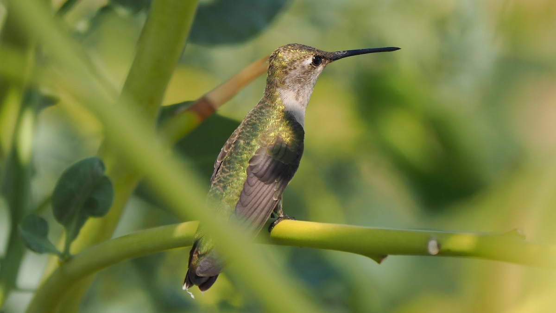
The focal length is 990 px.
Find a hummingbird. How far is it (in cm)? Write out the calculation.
Position in the image: (263, 154)
Edges: (186, 289), (316, 49)
Size in pixels = sqrt((316 - 186)**2 + (289 - 49)**2) = 273 px
Actual size ~ 7.5 cm
Depth = focal length * actual size / size in pixels = 990 * 7.5 / 273 = 27.2 cm
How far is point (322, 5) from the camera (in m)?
0.385
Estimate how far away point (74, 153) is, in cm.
33.6
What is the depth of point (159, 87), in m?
0.222
